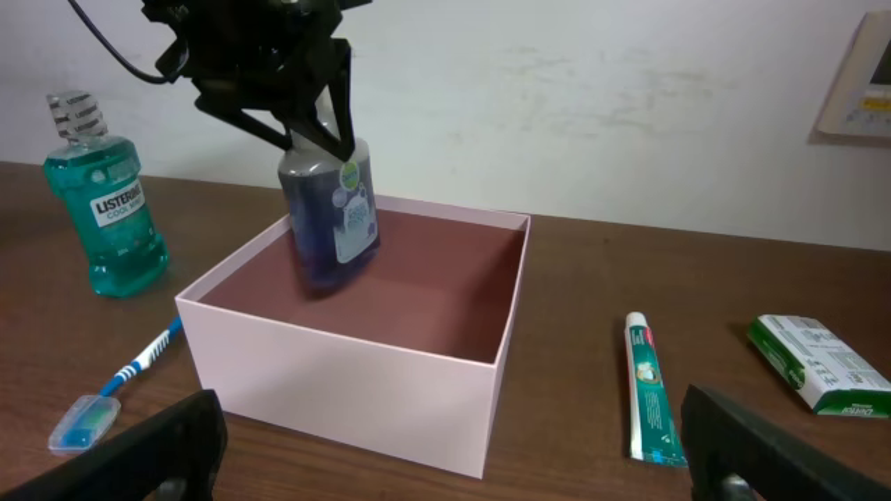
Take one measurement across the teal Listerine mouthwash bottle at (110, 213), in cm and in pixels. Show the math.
Physical size ~ 17.7 cm
Edge pixels: (63, 94), (141, 289)
Apparent size = sqrt((141 - 63)**2 + (289 - 94)**2) = 210 px
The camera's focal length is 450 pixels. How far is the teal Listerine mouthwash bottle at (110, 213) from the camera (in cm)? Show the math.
Distance from the camera = focal length * physical size / apparent size = 450 * 17.7 / 210 = 37.9 cm
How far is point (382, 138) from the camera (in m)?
0.611
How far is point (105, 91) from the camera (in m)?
0.644
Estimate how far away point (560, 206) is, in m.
0.615
